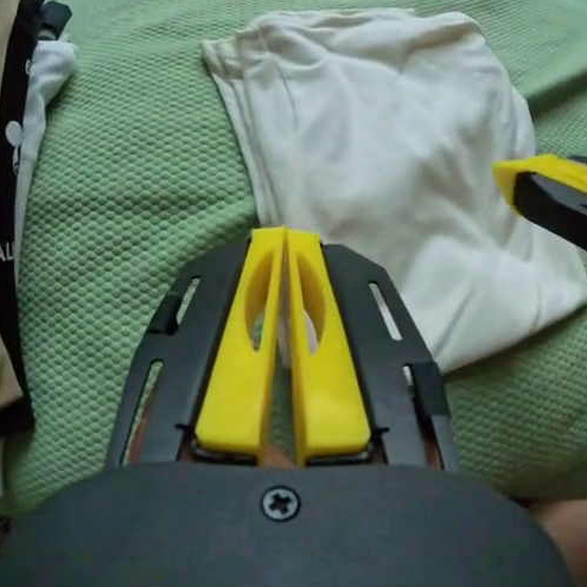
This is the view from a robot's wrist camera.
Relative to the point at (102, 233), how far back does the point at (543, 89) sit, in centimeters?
3.5 cm.
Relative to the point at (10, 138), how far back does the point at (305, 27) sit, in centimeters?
6.4 cm.
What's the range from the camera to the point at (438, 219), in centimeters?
20.3 cm.
